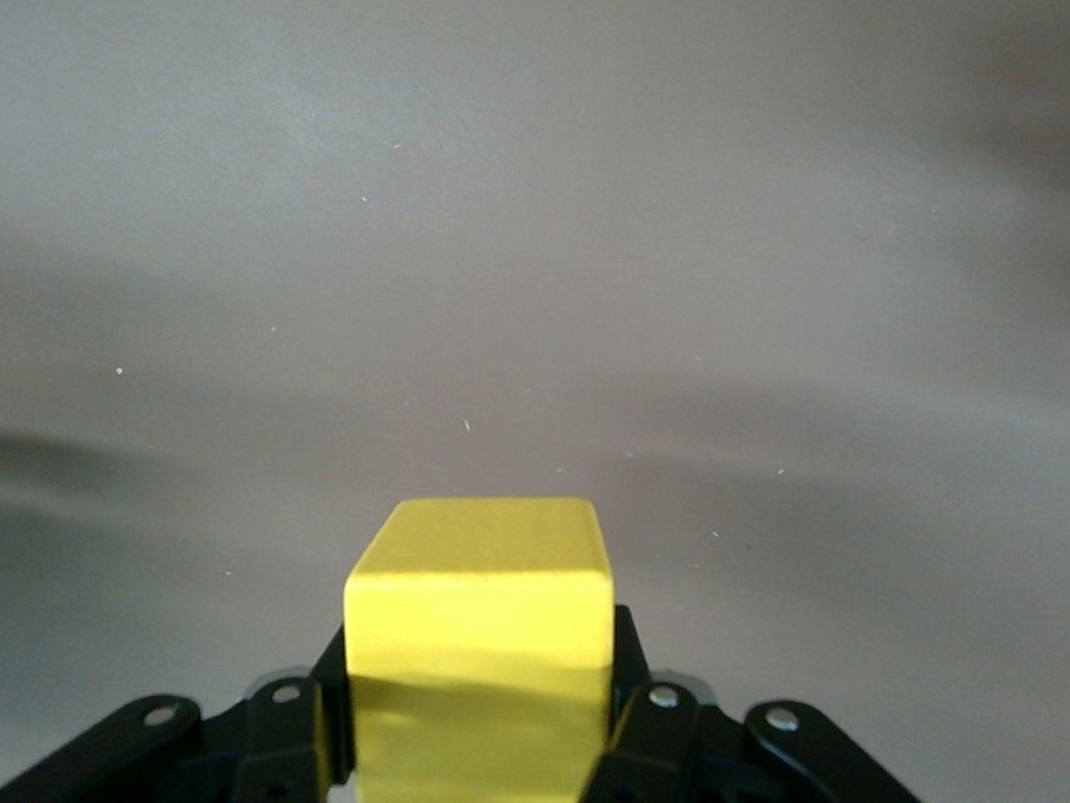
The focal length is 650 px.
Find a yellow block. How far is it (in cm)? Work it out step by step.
Pixel: (480, 598)
Endpoints: (346, 650), (611, 650)
Apparent size = 611 - 346 = 265 px
Physical size: about 5.1 cm
Distance = focal length * physical size / apparent size = 650 * 5.1 / 265 = 12.5 cm
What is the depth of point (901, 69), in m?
0.335
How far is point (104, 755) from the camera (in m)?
0.098
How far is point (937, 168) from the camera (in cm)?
34.5
